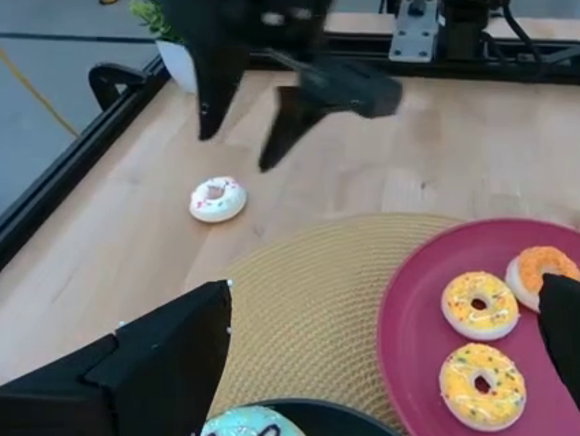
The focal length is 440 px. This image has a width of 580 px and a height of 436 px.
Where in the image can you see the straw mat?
[309, 301]

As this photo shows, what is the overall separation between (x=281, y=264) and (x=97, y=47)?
2.94 metres

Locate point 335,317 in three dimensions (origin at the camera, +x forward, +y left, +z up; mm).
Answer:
(311, -33, -70)

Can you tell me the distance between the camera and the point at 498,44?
50.8cm

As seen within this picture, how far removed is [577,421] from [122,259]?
1.134 ft

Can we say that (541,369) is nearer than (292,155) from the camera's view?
Yes

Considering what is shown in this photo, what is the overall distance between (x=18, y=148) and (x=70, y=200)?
2.01m

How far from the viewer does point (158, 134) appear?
1.654ft

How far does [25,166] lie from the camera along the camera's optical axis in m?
2.05

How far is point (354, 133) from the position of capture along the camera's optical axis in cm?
45.9

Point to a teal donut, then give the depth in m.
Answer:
(247,431), 0.221 m

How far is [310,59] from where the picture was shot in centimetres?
26.3

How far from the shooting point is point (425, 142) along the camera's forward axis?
433 millimetres

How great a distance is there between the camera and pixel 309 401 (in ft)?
0.81

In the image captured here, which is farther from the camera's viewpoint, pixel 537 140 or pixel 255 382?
pixel 537 140

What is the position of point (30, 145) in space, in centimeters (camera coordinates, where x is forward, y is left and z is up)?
(215.8, 117.8, 33.3)

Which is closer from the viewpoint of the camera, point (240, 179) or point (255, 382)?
point (255, 382)

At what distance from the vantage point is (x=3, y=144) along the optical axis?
2195mm

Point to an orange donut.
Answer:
(537, 272)

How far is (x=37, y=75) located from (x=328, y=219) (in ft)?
9.22
